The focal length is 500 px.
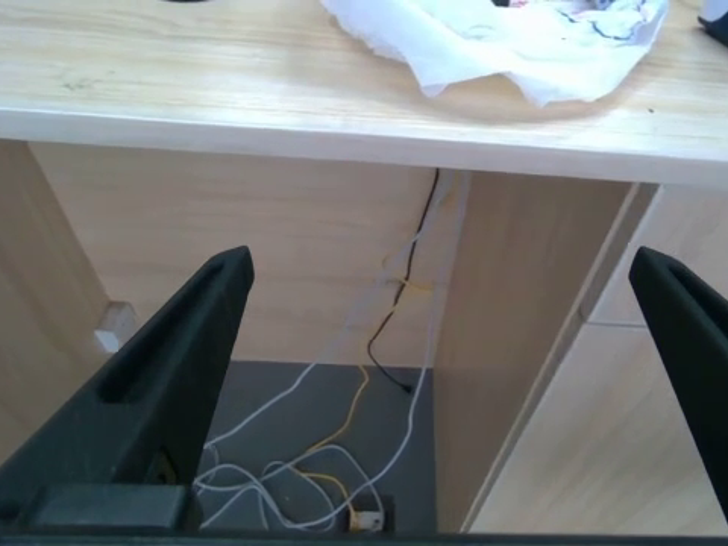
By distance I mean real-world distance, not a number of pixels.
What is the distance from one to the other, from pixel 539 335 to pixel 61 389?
36.24 inches

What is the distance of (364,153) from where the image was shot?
0.288 metres

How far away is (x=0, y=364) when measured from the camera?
84.4cm

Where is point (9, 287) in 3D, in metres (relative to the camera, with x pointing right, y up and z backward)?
(-0.567, -0.024, -0.845)

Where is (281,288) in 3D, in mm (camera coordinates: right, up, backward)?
(-175, -35, -1077)

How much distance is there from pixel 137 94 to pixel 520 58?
0.742ft

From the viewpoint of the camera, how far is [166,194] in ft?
3.000

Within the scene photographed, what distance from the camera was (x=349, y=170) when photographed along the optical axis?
0.839m

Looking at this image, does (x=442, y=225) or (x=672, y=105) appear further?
(x=442, y=225)

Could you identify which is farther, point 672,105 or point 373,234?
point 373,234

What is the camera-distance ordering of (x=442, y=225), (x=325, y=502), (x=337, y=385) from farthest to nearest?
(x=337, y=385), (x=325, y=502), (x=442, y=225)

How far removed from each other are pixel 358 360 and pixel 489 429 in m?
0.638

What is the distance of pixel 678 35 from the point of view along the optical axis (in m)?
0.357

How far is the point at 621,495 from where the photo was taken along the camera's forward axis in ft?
2.059

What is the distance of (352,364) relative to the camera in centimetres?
125.7

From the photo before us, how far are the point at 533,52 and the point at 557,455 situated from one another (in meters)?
0.453

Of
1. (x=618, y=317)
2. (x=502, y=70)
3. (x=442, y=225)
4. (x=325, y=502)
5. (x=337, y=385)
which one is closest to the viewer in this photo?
(x=502, y=70)

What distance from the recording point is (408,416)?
3.824 feet

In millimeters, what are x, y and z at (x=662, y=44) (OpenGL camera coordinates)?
(221, 170, -352)

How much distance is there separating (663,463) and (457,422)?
0.363 meters

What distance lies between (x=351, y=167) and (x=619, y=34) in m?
0.563

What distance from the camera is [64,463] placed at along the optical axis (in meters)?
0.072

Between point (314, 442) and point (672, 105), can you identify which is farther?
point (314, 442)
